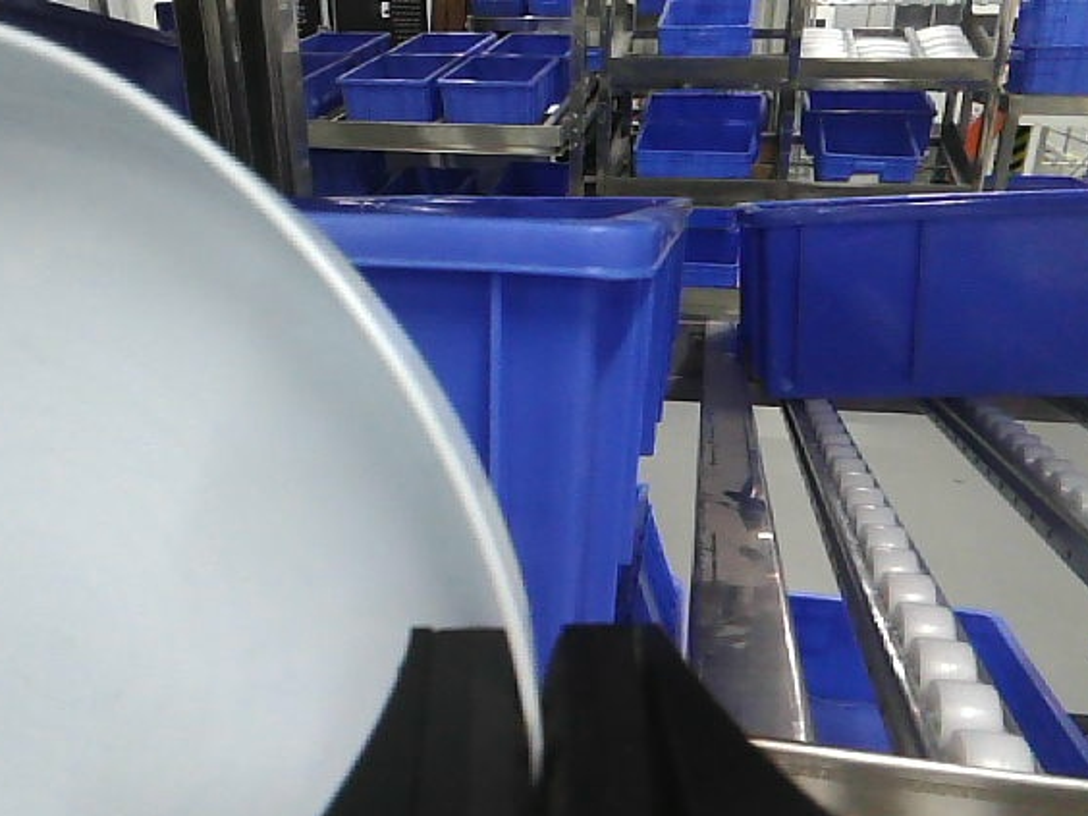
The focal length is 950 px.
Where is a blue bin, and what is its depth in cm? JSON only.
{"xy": [1006, 294], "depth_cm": 82.4}
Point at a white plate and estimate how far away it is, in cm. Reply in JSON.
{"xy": [201, 490], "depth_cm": 14.9}
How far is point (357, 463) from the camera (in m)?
0.14
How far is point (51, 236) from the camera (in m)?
0.14
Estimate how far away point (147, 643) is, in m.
0.16
